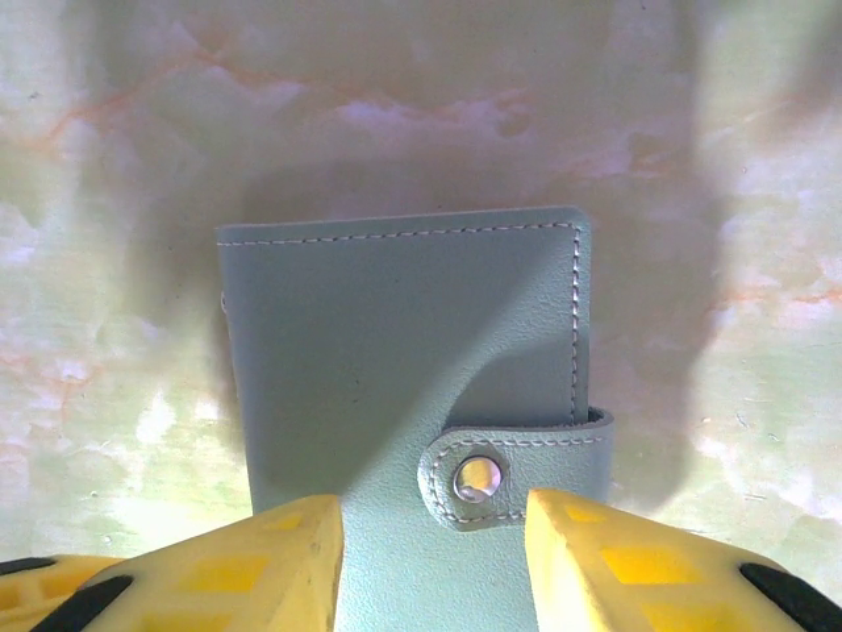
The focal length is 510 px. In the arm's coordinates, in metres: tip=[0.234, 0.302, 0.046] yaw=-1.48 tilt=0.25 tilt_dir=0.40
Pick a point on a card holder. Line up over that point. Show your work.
Card holder: pixel (395, 342)
Going straight down, the gripper lands at: (437, 486)
Error right in the picture ≈ -0.007 m
Error up in the picture ≈ 0.029 m
Picture right, in the arm's axes = (cos(yaw), sin(yaw)) = (cos(-1.48), sin(-1.48)) = (0.091, -0.996)
Picture up, in the arm's axes = (-sin(yaw), cos(yaw)) = (0.996, 0.091)
Move = error right × picture right + error up × picture up = -0.007 × (0.091, -0.996) + 0.029 × (0.996, 0.091) = (0.028, 0.010) m
Goal = tip + move = (0.234, 0.302) + (0.028, 0.010) = (0.262, 0.312) m
Distance to move = √(0.028² + 0.010²) = 0.030 m
Lined up before moving (within 0.02 m)? 0.030 ≥ 0.02, so no
